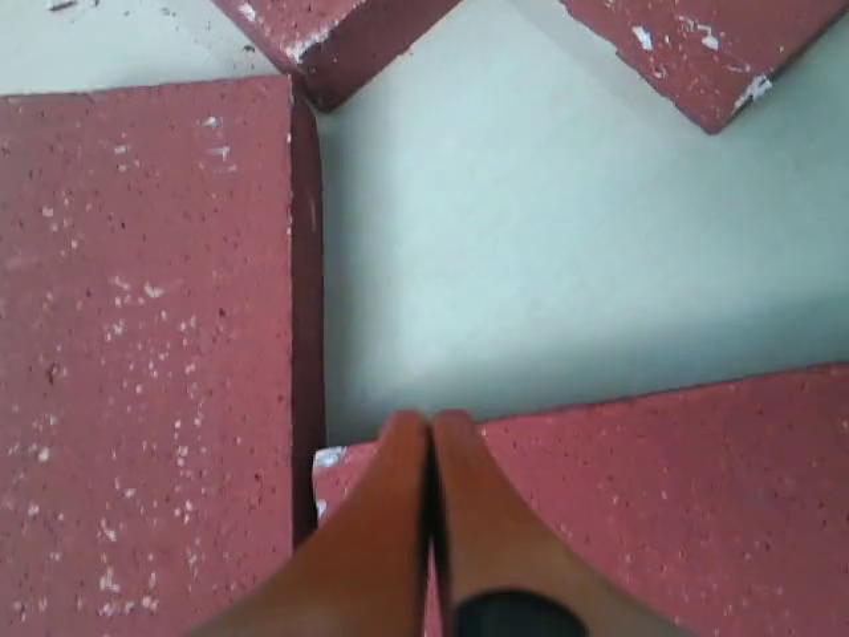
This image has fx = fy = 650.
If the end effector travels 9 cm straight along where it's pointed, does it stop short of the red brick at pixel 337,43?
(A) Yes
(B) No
A
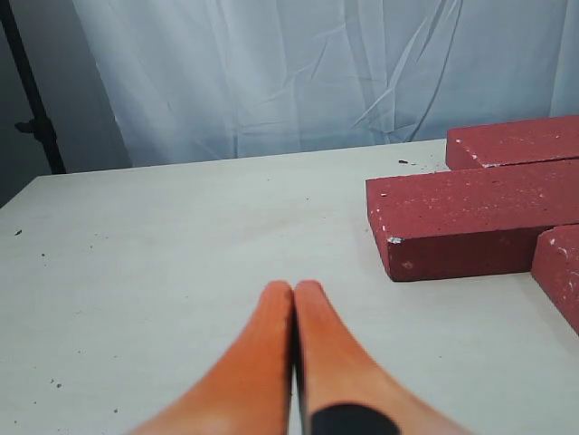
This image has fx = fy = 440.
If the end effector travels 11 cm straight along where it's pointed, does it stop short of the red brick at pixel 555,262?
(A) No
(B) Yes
B
